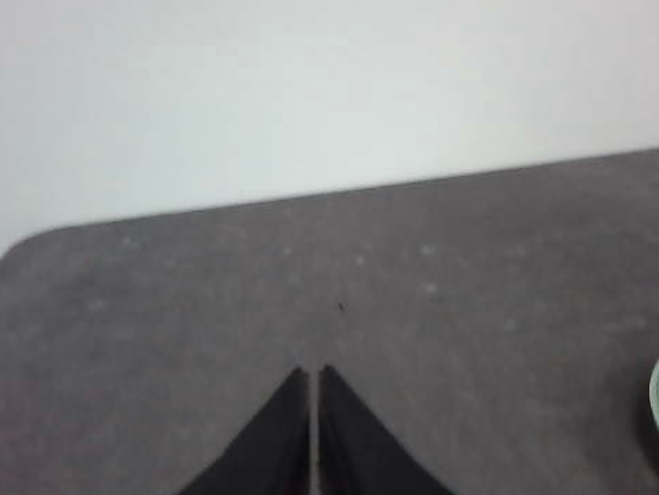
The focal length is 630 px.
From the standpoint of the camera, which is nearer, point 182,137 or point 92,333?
point 92,333

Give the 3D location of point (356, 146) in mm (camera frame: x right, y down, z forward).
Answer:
(31, -117, 723)

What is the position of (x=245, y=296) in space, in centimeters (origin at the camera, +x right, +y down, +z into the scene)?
(-7.1, 4.1, 53.5)

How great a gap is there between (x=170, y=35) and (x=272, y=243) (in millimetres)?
246

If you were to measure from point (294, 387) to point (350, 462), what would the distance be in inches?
1.04

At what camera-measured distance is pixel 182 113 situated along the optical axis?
684 millimetres

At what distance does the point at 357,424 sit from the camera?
0.320 ft

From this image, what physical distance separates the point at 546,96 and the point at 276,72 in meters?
0.312

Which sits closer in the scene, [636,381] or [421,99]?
[636,381]

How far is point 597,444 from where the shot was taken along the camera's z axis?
13.71 inches

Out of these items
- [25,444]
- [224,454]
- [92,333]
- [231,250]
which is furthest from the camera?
[231,250]

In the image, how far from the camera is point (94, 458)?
1.217ft

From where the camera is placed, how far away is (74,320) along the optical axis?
519 mm

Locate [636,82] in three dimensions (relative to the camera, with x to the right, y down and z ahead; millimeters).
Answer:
(356, -192, 739)

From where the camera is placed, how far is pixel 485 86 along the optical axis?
0.717 m

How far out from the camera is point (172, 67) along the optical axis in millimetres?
666

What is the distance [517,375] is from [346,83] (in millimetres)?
402

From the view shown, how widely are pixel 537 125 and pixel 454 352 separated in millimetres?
408

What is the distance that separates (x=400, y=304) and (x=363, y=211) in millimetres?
204

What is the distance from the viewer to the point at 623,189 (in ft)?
2.216

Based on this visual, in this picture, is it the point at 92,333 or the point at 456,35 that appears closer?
the point at 92,333

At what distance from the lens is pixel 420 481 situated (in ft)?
0.269

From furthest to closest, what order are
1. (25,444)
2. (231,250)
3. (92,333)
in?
(231,250), (92,333), (25,444)
